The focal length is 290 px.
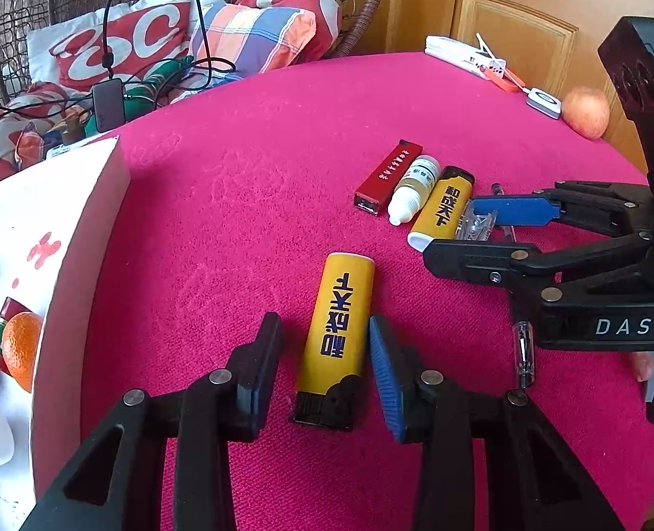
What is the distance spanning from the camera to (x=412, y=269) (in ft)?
0.486

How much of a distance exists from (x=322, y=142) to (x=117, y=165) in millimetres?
156

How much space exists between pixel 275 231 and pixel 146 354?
9.4 cm

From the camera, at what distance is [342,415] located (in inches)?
3.86

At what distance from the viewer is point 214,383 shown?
0.247 ft

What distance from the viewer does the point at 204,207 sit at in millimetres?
171

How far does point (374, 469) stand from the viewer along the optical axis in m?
0.092

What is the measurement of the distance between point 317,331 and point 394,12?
0.703m

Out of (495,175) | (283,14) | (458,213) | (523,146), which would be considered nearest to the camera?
(458,213)

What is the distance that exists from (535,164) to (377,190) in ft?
0.611

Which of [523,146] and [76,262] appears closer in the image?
[76,262]

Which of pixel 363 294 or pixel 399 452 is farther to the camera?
pixel 363 294

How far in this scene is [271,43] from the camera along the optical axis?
0.320m

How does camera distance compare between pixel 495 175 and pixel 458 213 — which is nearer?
pixel 458 213

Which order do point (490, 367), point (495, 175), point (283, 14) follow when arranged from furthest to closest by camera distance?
point (283, 14)
point (495, 175)
point (490, 367)

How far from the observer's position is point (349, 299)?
0.404ft

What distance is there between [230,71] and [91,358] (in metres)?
0.426

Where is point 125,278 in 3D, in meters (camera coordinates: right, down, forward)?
(-0.112, 0.008, 0.137)

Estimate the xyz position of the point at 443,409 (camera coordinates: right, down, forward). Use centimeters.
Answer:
(3.0, 3.8, 6.6)

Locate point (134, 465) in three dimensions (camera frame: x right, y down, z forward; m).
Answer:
(-0.043, 0.046, 0.044)

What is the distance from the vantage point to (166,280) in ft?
0.454

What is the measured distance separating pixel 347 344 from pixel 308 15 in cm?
40.7

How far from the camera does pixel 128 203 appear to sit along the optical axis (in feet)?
0.569
